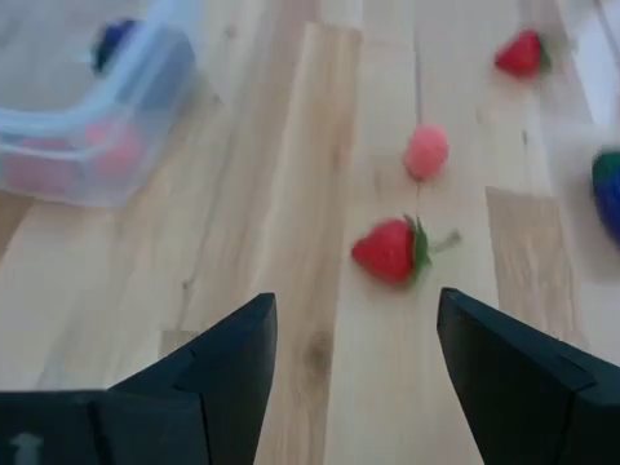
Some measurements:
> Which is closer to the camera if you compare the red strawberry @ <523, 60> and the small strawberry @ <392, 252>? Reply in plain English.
Looking at the red strawberry @ <523, 60> and the small strawberry @ <392, 252>, what sits nearer the lens is the small strawberry.
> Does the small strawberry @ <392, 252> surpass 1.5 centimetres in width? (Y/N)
Y.
